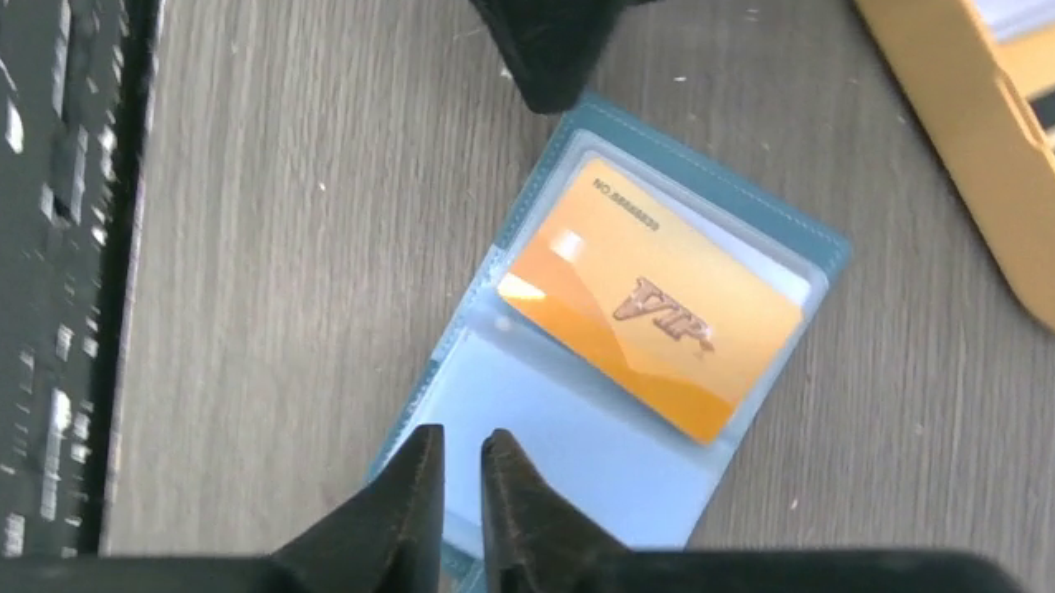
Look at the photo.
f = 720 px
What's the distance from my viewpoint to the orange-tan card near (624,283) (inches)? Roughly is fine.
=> About 9 inches.
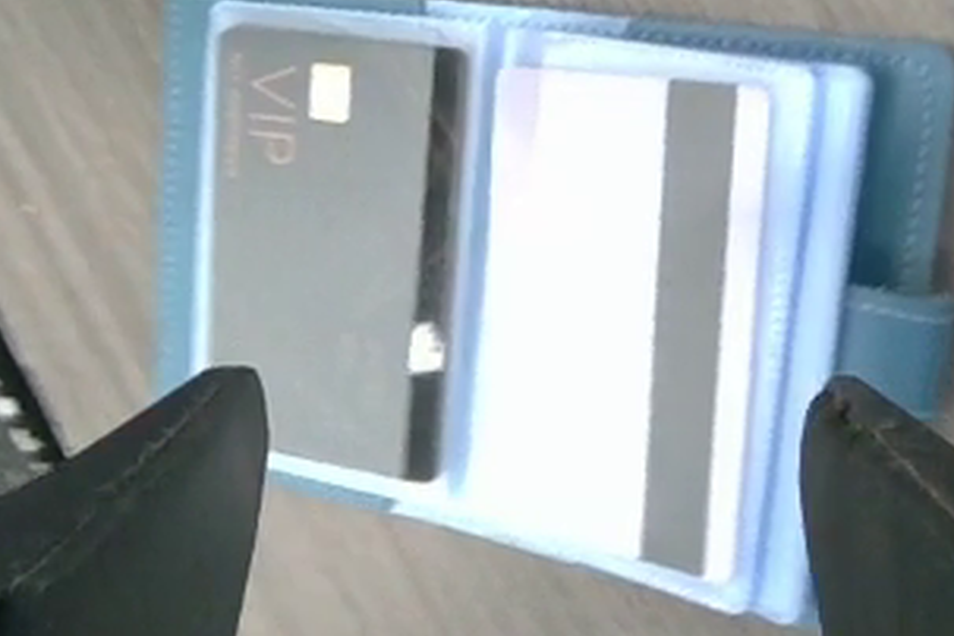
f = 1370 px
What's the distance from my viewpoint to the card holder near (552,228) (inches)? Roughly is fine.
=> About 10 inches.
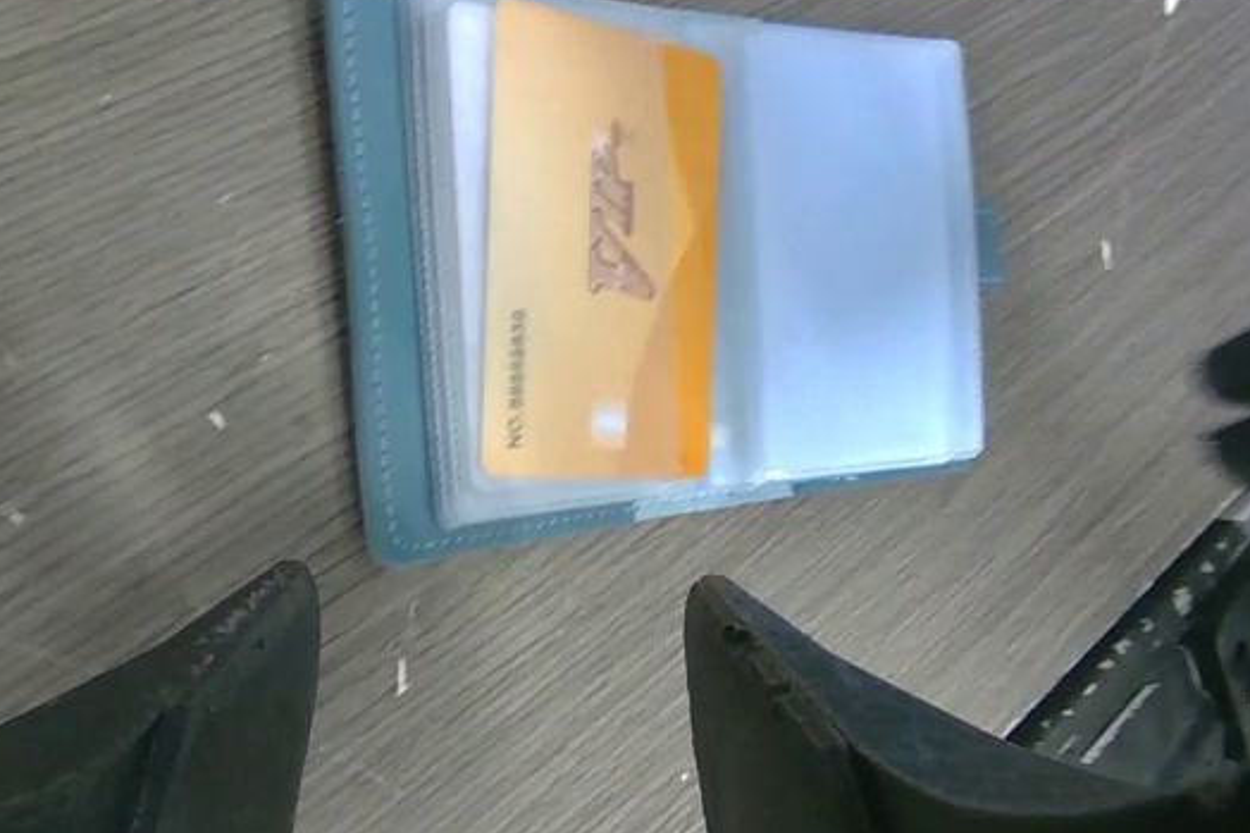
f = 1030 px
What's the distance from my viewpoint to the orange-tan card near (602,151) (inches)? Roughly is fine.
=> About 8 inches.
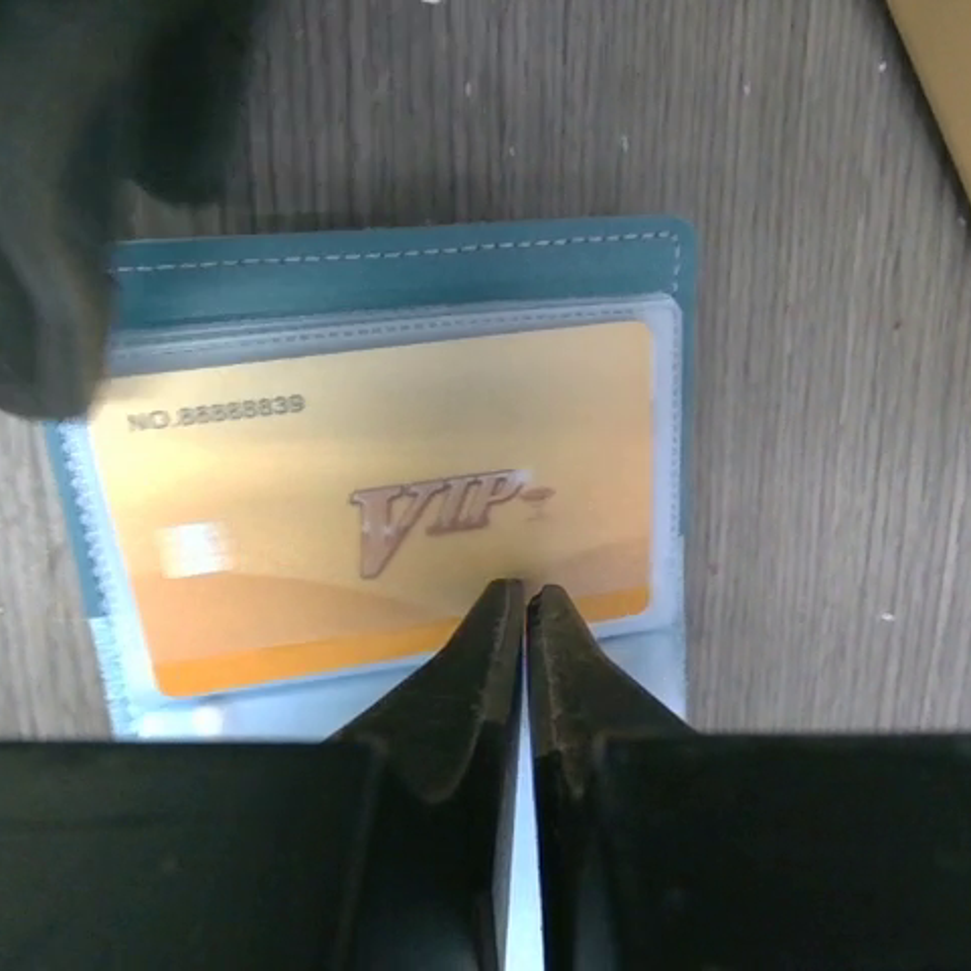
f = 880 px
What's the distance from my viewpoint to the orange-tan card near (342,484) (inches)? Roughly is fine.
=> About 5 inches.
